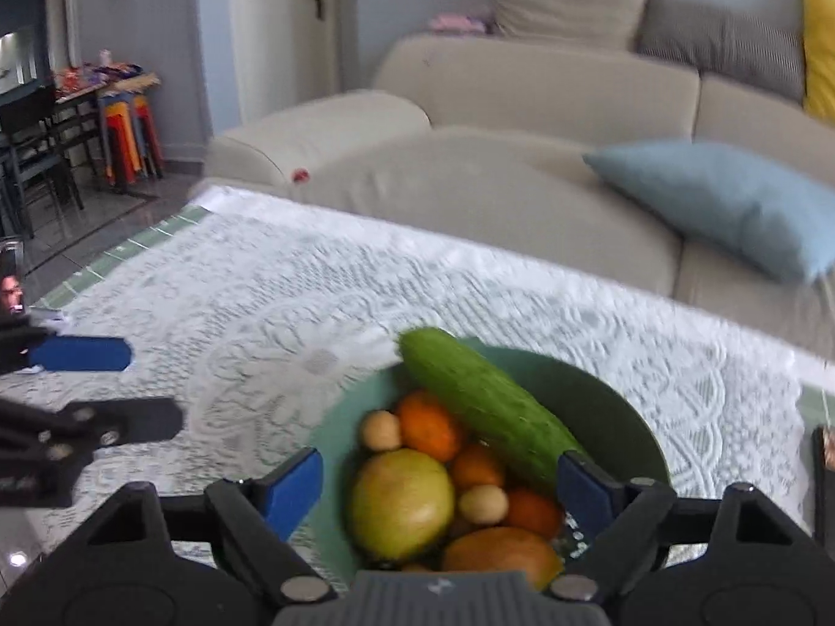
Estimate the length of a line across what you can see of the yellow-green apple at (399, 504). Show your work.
Actual size ≈ 6.1 cm
Edges: (348, 501), (455, 509)
Apparent size = √((455 - 348)² + (509 - 501)²) = 107 px
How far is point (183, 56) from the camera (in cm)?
181.6
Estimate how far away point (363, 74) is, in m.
1.519
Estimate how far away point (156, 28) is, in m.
1.759
